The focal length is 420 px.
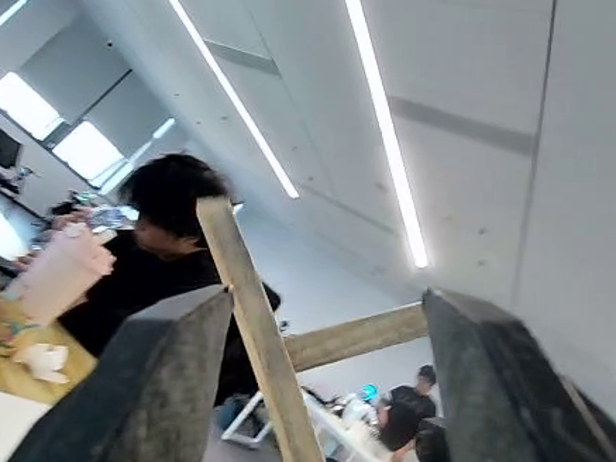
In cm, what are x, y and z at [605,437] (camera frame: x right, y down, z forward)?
(3.9, 2.7, 5.4)

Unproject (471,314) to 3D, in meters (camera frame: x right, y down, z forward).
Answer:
(0.029, 0.015, 0.074)

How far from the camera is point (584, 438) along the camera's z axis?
53 mm

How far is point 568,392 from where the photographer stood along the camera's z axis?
59 millimetres

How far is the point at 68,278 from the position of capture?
60.3 centimetres

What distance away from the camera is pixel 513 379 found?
0.060 meters

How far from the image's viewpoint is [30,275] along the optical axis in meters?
0.592

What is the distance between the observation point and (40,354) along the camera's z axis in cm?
56.4

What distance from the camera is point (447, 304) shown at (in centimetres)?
8.2

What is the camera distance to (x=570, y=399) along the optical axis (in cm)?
5.8

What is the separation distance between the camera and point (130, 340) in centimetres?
6.7
